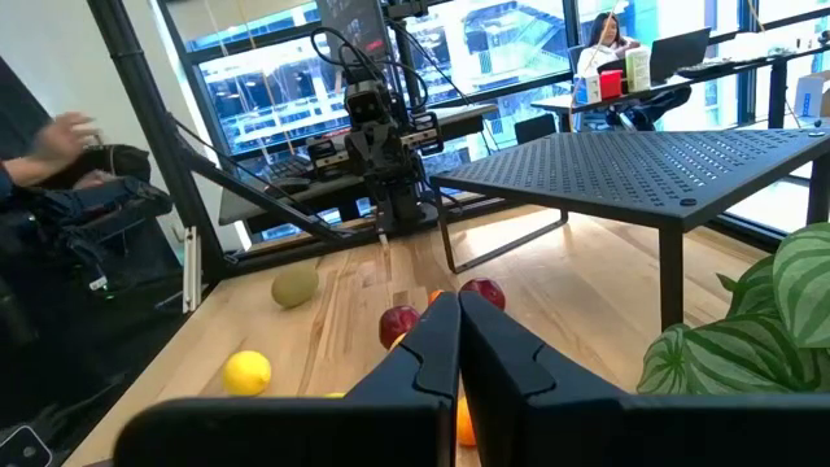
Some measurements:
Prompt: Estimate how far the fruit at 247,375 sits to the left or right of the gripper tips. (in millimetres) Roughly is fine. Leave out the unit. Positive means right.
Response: -178

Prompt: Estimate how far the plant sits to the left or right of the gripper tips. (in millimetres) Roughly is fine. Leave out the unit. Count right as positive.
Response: 151

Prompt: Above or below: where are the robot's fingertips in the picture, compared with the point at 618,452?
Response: above

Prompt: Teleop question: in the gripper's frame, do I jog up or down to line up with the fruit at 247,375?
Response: down

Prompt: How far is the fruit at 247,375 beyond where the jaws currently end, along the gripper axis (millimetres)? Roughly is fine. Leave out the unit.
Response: 226

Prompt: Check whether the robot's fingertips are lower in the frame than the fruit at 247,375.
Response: no

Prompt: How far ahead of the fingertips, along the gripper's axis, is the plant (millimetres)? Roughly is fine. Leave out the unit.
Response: 71

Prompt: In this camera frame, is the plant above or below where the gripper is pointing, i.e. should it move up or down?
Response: down

